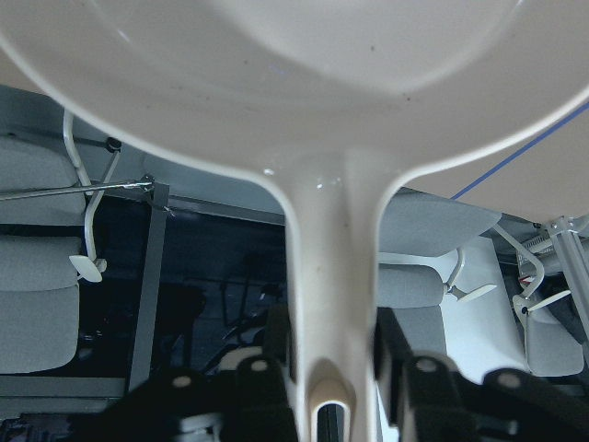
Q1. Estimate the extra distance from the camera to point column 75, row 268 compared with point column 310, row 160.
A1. That's about 119.7 cm.

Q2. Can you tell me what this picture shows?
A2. A dark gripper holds a smooth white object that widens away from it, with grey padded chairs and metal frames in the background.

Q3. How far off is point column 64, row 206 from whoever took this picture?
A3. I'd estimate 127.7 cm.

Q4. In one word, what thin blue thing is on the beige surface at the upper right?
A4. Line

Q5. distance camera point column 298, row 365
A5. About 14.5 cm.

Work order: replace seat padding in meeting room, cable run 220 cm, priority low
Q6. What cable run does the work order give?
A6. 220 cm

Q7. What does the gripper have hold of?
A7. the narrow end of a glossy white object

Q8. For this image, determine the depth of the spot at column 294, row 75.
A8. About 18.3 cm.

